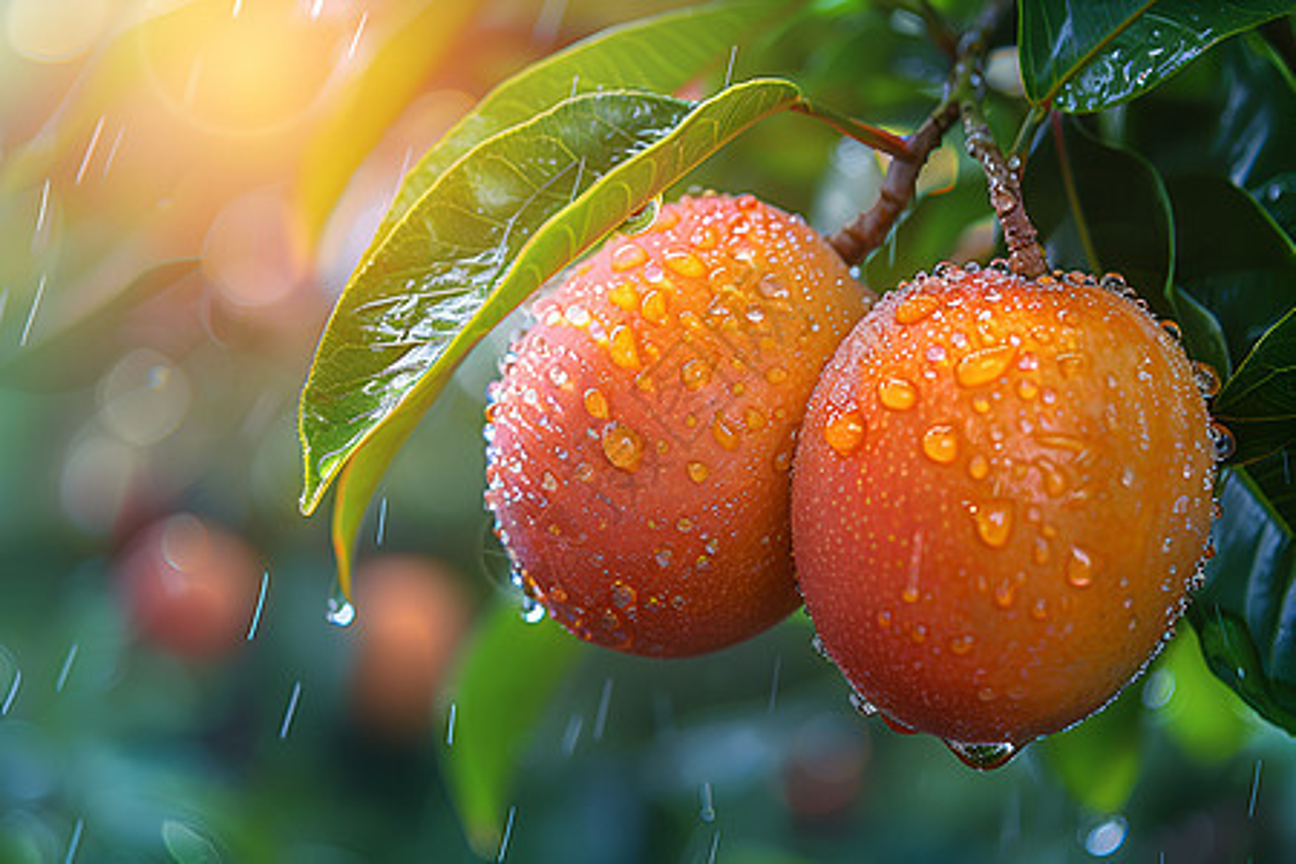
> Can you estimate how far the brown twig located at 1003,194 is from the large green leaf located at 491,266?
Around 3.7 inches.
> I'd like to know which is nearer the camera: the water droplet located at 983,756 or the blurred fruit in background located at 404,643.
The water droplet.
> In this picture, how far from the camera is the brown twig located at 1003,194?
Around 13.0 inches.
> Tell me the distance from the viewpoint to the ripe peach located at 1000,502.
Around 11.9 inches.
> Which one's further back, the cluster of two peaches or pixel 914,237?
Pixel 914,237.
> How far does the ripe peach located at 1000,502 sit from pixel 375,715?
Around 19.7 inches.
